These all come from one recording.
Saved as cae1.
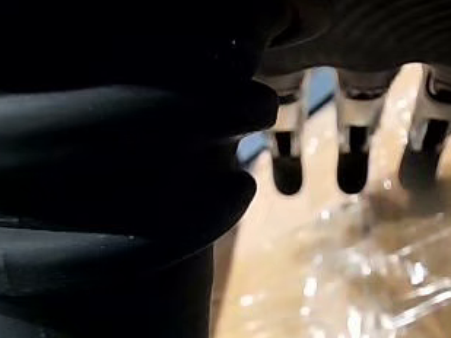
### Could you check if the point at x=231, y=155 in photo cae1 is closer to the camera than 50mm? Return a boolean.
False

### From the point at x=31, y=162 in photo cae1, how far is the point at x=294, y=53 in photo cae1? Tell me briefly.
approx 61mm

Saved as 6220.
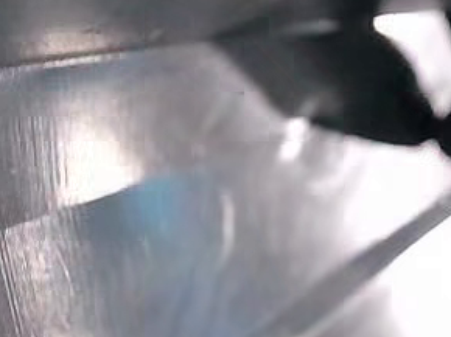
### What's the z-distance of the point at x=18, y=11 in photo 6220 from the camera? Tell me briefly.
64mm or so.

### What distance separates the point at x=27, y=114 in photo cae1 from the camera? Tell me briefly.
Looks like 51mm.

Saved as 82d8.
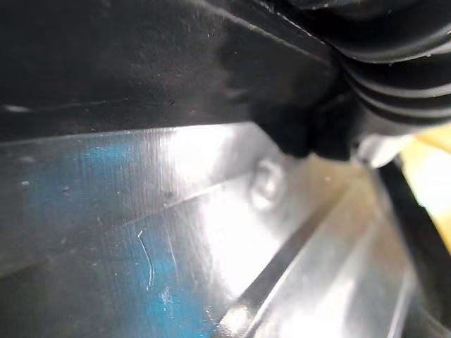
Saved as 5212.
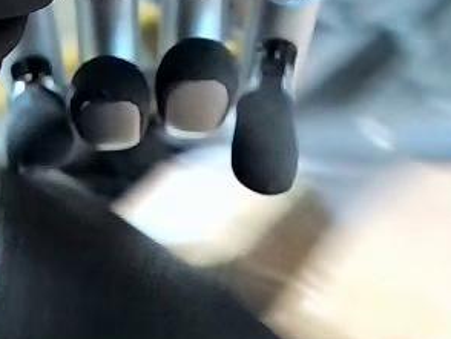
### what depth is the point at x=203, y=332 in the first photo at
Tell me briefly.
Close to 75mm.

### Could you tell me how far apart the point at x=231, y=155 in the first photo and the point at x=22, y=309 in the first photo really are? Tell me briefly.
Close to 37mm.

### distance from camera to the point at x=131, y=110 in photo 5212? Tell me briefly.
Depth: 117mm.

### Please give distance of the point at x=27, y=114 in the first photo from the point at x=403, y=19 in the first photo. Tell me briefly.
Roughly 69mm.

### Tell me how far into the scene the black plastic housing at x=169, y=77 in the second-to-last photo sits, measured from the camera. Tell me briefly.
49mm, roughly.

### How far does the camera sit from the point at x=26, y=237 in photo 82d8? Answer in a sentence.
The camera is 43mm from the point at x=26, y=237 in photo 82d8.

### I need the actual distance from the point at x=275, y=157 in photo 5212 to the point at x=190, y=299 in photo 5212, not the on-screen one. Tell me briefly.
Best guess: 45mm.

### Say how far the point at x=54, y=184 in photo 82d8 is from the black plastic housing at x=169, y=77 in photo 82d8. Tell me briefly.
About 35mm, straight-line.

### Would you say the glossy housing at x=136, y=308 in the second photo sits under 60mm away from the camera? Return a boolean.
False

